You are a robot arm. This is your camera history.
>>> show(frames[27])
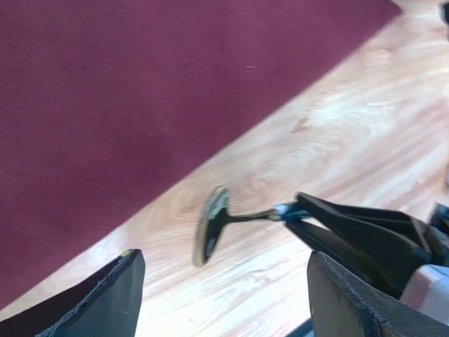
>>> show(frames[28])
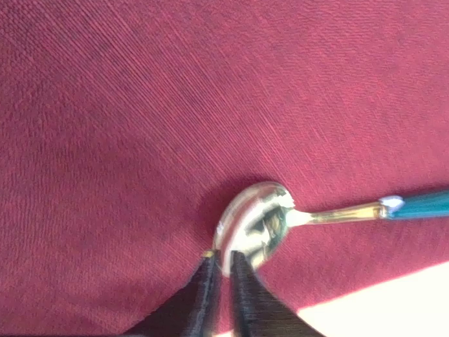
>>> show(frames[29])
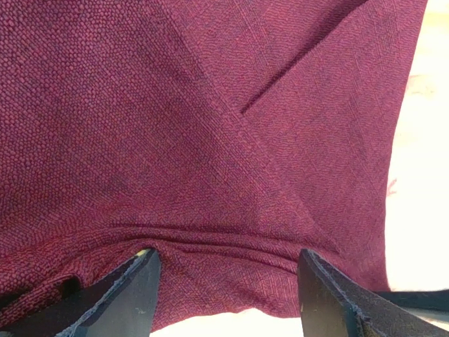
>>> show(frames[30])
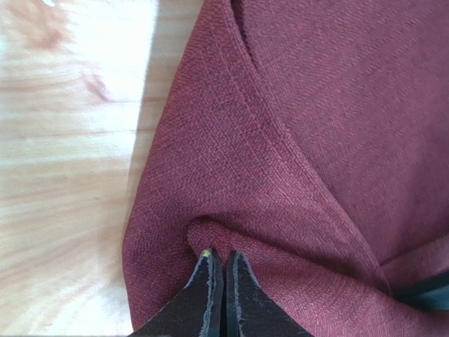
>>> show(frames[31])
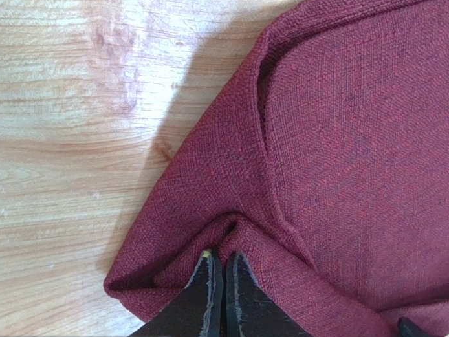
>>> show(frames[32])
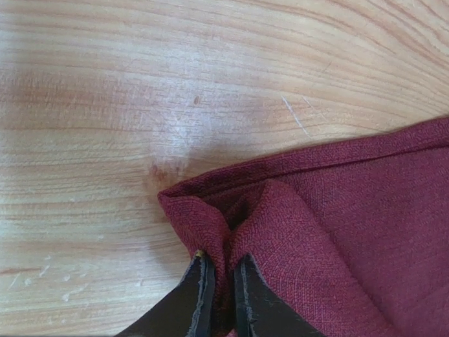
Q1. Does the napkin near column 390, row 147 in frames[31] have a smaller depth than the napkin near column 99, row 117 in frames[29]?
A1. no

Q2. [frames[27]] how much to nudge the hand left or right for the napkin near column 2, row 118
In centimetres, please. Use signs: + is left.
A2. 12.1

